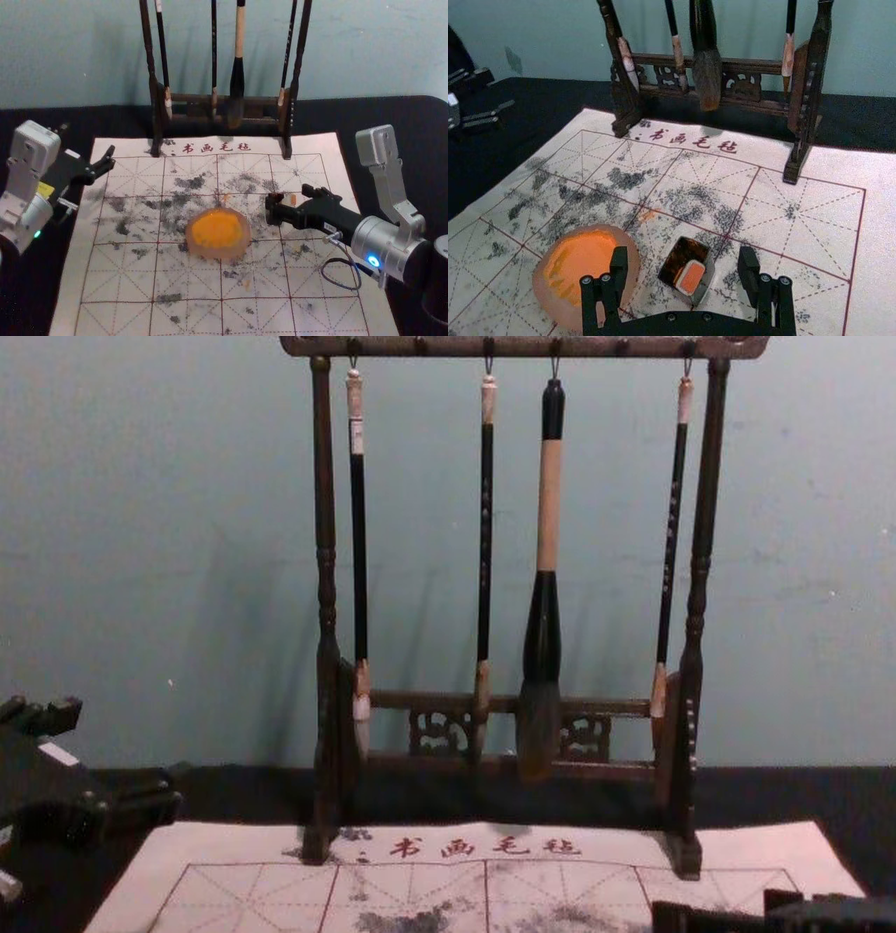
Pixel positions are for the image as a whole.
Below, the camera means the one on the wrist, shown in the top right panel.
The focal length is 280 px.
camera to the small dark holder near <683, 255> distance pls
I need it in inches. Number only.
8.0
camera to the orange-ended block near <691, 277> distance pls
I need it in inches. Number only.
6.5
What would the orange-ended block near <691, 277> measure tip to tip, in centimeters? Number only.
2.0
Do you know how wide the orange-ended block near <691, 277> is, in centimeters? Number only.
1.2
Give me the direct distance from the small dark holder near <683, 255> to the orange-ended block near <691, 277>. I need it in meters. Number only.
0.038
